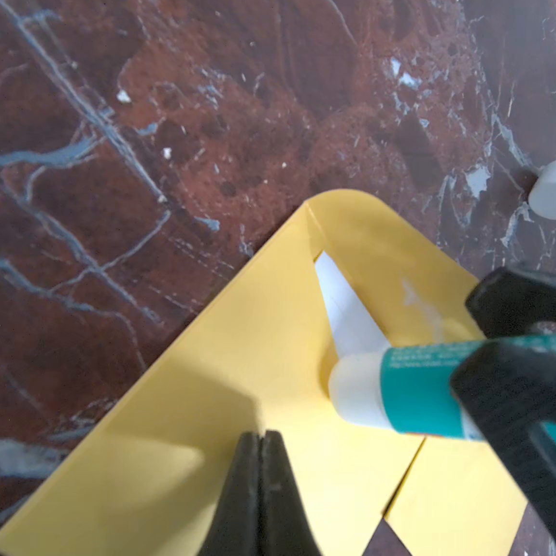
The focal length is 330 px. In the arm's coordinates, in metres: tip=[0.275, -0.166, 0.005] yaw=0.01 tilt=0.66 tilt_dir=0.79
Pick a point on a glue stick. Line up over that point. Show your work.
Glue stick: pixel (400, 393)
Going straight down, the gripper lands at: (251, 439)
Offset right in the picture ≈ 0.031 m
Offset up in the picture ≈ 0.018 m
Picture right, in the arm's axes = (cos(yaw), sin(yaw)) = (cos(0.01), sin(0.01)) = (1.000, 0.010)
Picture up, in the arm's axes = (-sin(yaw), cos(yaw)) = (-0.010, 1.000)
Move = offset right * picture right + offset up * picture up = 0.031 * (1.000, 0.010) + 0.018 * (-0.010, 1.000) = (0.031, 0.018) m
Target = tip + move = (0.275, -0.166) + (0.031, 0.018) = (0.306, -0.148) m
Distance to move = sqrt(0.031^2 + 0.018^2) = 0.036 m
Lined up to begin with (within 0.02 m)? 0.036 >= 0.02, so no
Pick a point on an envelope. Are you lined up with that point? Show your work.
Envelope: pixel (224, 377)
Going straight down, the gripper lands at: (251, 439)
Offset right in the picture ≈ -0.009 m
Offset up in the picture ≈ 0.020 m
Picture right, in the arm's axes = (cos(yaw), sin(yaw)) = (cos(0.01), sin(0.01)) = (1.000, 0.010)
Picture up, in the arm's axes = (-sin(yaw), cos(yaw)) = (-0.010, 1.000)
Move = offset right * picture right + offset up * picture up = -0.009 * (1.000, 0.010) + 0.020 * (-0.010, 1.000) = (-0.009, 0.020) m
Target = tip + move = (0.275, -0.166) + (-0.009, 0.020) = (0.266, -0.146) m
Distance to move = sqrt((-0.009)^2 + 0.020^2) = 0.022 m
Lined up (within 0.02 m)? 0.022 >= 0.02, so no
